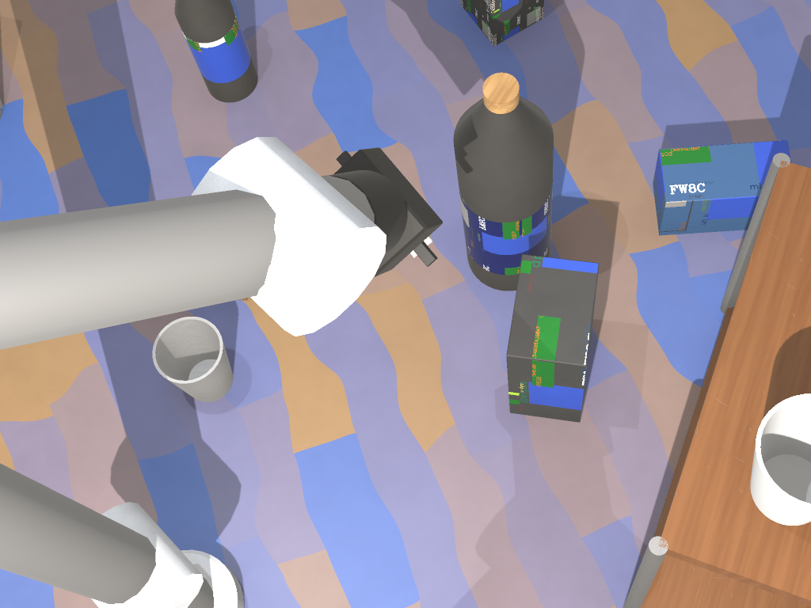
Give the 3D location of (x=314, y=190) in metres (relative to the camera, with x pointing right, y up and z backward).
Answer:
(-0.049, 0.061, -0.651)

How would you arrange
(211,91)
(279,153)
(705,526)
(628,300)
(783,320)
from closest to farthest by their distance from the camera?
(279,153), (705,526), (783,320), (628,300), (211,91)

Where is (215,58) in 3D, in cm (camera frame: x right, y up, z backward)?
(-20.6, 26.5, -130.3)

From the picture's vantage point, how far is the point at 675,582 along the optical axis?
110.2 cm

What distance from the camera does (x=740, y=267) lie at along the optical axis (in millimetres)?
1121

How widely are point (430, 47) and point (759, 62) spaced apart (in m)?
0.368

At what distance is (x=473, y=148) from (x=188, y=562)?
16.53 inches

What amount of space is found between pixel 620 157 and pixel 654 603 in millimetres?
478

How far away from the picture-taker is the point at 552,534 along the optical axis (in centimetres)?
114.8

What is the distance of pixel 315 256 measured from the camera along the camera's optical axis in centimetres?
62.7

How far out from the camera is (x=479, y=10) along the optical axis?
1353mm

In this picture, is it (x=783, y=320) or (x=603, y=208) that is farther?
(x=603, y=208)

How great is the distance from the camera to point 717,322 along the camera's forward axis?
3.991 ft

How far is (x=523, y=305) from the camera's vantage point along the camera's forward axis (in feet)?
3.513

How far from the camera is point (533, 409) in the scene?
1177 mm

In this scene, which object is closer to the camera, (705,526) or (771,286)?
(705,526)

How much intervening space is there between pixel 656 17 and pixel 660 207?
10.47 inches
